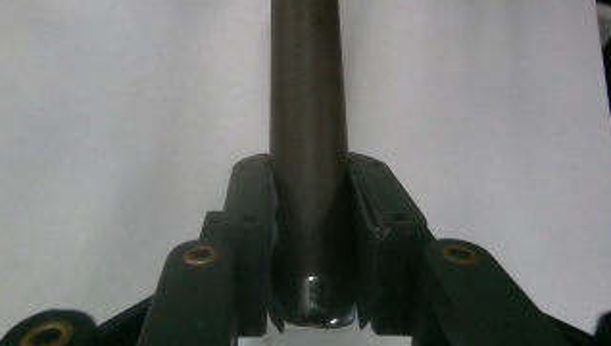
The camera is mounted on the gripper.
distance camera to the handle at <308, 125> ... 9 centimetres
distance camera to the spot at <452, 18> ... 24 centimetres
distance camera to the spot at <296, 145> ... 9 centimetres
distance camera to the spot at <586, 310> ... 17 centimetres
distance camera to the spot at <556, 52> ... 24 centimetres
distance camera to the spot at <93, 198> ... 15 centimetres
